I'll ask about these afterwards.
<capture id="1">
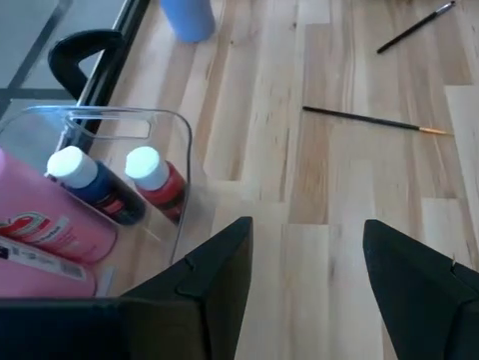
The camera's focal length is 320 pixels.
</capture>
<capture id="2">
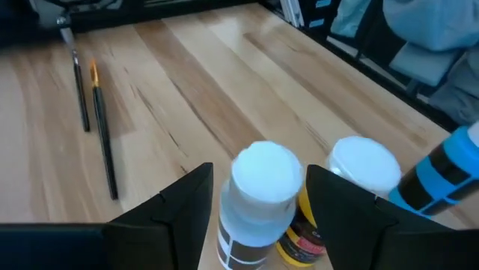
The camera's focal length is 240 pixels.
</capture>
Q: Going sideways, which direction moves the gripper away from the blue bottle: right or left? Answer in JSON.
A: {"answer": "left"}
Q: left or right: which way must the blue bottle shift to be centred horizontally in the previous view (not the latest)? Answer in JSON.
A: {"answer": "right"}
